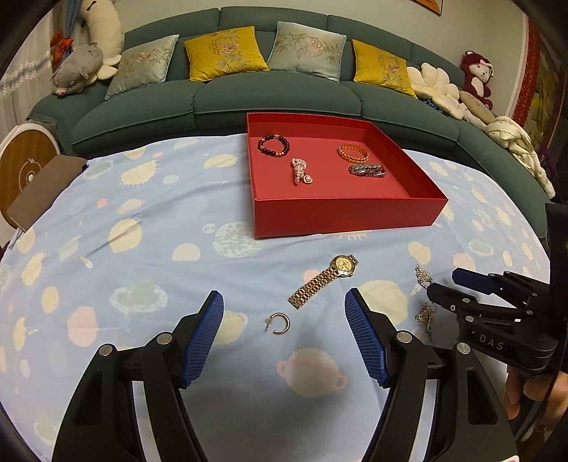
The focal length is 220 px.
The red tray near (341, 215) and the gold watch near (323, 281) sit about 2.6 inches from each other.
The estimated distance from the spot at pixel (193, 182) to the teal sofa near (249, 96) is 25.7 inches.
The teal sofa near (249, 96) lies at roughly 28.1 inches from the camera.
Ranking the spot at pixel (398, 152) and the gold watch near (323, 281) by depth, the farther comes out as the spot at pixel (398, 152).
